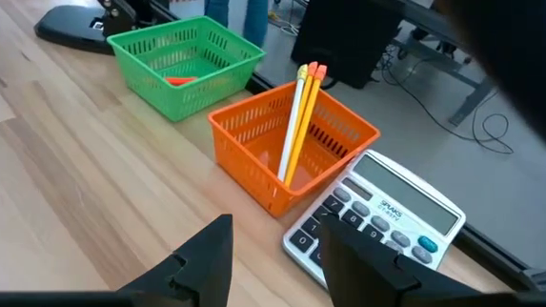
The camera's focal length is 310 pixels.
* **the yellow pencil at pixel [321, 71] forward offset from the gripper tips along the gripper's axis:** 0.280 m.
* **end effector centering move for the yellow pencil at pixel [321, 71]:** Right: 0.071 m, then up: 0.040 m.
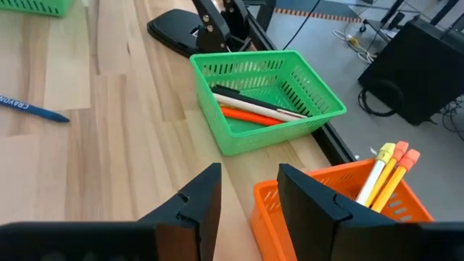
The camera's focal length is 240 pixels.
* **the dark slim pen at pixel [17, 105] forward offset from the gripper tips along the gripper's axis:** 0.125 m.
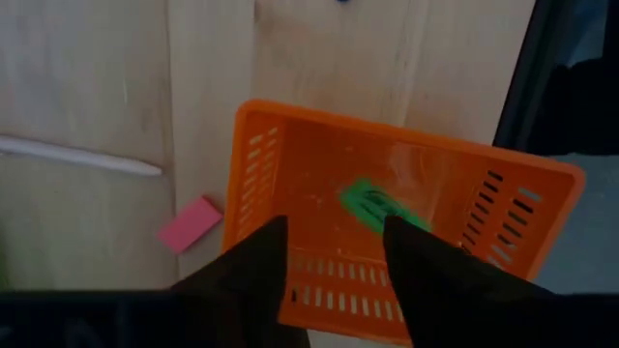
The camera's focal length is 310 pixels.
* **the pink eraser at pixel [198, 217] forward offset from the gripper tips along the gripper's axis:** 0.094 m.
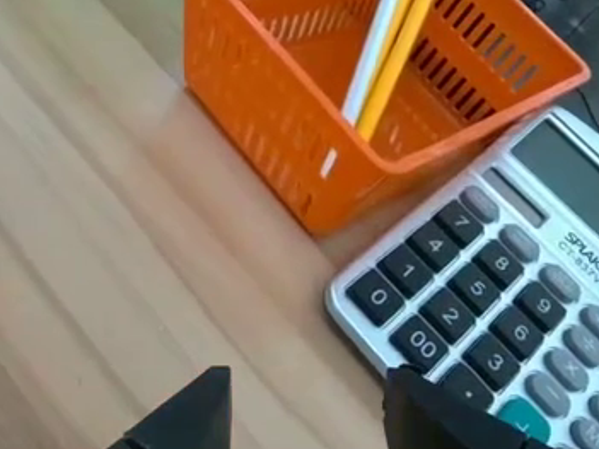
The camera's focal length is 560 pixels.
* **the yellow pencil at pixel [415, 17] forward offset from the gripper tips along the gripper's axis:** 0.166 m.
